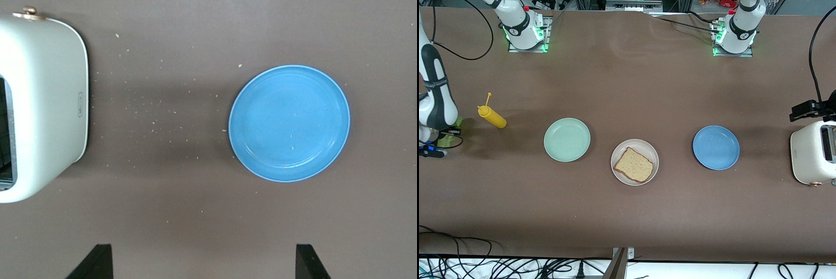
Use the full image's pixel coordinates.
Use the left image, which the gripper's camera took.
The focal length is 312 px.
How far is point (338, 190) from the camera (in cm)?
57.2
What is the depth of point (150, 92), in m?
0.510
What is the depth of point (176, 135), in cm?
53.4
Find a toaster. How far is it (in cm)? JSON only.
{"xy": [38, 109], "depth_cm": 36.0}
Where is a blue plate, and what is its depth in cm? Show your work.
Position in the image: (289, 124)
Opposite edges: (228, 124), (350, 124)
Size in the image = 350 − 228 = 122 px
True size ≈ 20.0 cm
Depth = focal length × true size / size in the image = 312 × 20.0 / 122 = 51.1 cm
